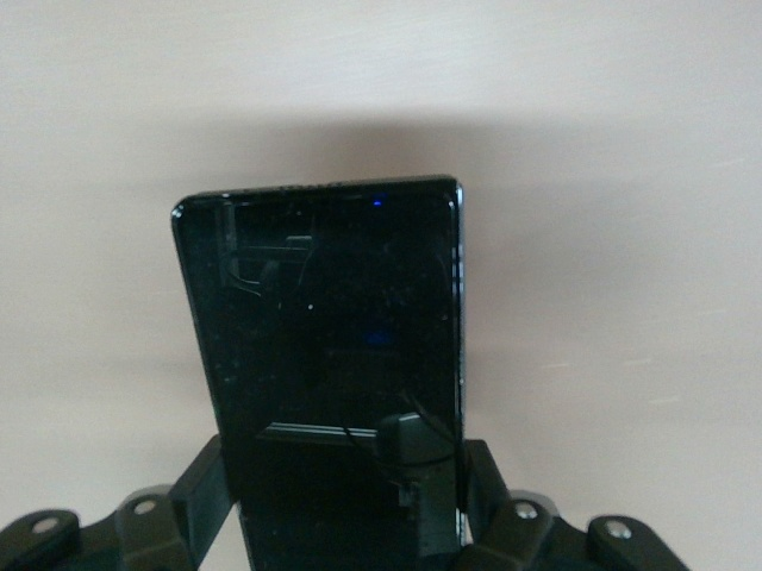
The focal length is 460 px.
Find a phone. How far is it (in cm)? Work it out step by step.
Pixel: (326, 288)
Edges: (207, 377), (462, 373)
Apparent size = sqrt((462 - 207)^2 + (377 - 373)^2) = 255 px
Actual size ≈ 6.9 cm
Depth = focal length * actual size / apparent size = 460 * 6.9 / 255 = 12.4 cm
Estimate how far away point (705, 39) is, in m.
0.152
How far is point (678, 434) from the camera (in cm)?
20.8
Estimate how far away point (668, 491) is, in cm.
21.9
